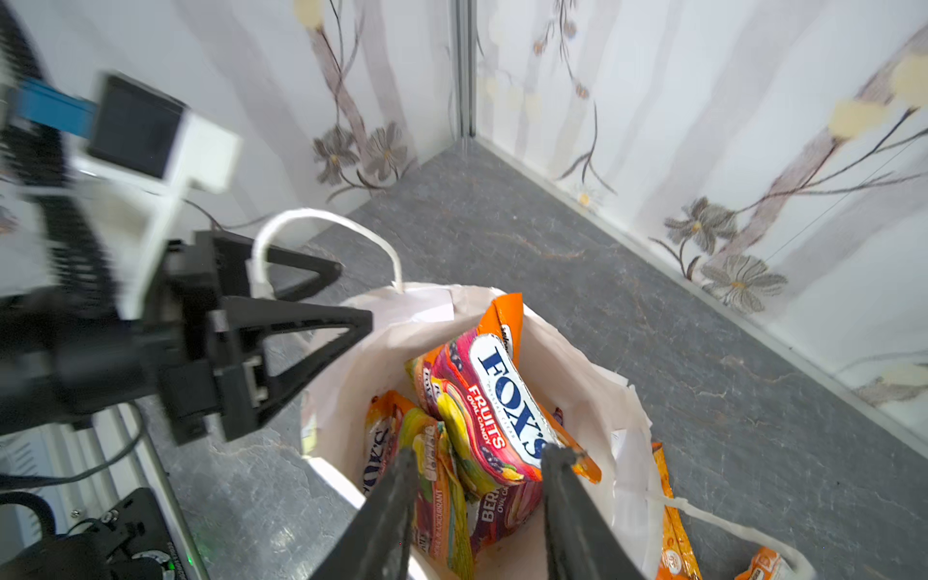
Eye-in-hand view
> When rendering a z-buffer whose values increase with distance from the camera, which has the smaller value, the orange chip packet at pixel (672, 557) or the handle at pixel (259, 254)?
the handle
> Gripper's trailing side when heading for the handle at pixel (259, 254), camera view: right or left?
right
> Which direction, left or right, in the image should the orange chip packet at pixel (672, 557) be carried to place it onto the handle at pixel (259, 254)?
left
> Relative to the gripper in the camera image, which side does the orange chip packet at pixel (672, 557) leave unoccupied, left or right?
left
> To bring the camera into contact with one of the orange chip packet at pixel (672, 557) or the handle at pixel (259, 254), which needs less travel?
the handle
